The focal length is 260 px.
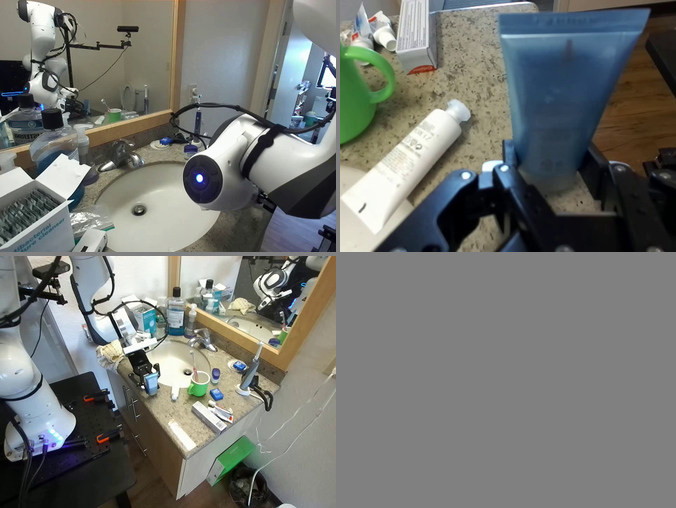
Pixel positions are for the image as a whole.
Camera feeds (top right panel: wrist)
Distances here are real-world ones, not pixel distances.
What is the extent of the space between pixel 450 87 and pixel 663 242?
228 millimetres

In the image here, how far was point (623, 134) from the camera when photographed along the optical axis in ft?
4.300

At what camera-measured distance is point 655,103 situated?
1432 millimetres

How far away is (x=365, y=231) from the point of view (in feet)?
0.592

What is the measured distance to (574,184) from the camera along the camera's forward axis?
0.194 m

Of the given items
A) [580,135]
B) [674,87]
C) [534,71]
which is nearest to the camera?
[534,71]

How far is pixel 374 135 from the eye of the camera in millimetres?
229

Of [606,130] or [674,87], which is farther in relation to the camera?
[606,130]

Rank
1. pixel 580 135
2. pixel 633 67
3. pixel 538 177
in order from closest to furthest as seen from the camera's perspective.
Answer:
1. pixel 580 135
2. pixel 538 177
3. pixel 633 67

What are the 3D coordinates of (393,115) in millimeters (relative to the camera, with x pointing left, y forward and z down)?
(110, 244, -10)

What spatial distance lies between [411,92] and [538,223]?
221 mm

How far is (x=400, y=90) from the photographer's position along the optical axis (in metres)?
0.263

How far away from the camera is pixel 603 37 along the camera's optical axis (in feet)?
0.306

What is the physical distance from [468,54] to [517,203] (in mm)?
240

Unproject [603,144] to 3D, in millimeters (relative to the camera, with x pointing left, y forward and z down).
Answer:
(-465, 1278, 90)

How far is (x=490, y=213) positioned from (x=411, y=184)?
0.088m

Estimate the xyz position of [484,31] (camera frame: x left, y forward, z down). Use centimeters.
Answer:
(3.0, 32.4, -12.0)

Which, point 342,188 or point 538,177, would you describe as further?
point 342,188

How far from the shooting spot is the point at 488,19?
341 millimetres

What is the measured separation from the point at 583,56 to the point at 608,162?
0.206 ft

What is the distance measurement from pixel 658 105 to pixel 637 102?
10.7cm

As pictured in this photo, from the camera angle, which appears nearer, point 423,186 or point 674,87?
point 423,186

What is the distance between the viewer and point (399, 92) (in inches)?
10.34
